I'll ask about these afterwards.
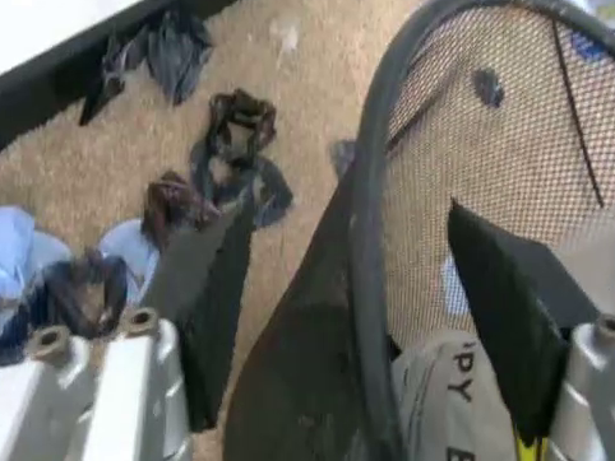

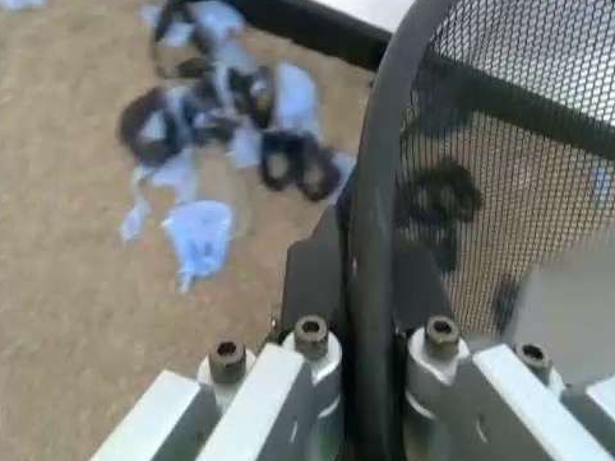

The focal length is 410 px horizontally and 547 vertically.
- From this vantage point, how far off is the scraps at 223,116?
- About 419 mm from the camera.
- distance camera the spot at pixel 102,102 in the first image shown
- Close to 356 mm.
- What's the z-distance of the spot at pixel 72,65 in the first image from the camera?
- It's 330 mm away.
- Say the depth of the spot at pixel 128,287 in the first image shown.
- It's about 329 mm away.
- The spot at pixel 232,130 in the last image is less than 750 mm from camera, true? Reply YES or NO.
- YES
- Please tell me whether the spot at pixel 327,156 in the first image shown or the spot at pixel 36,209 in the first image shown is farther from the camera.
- The spot at pixel 327,156 in the first image shown is farther.
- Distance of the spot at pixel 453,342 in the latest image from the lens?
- It's 86 mm away.
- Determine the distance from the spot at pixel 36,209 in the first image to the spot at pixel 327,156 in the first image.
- Just about 273 mm.
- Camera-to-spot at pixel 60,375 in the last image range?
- I'd say 333 mm.
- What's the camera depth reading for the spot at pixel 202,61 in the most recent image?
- I'd say 418 mm.
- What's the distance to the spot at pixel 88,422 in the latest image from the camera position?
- Its depth is about 333 mm.
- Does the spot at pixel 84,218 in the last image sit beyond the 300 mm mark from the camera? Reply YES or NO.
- YES
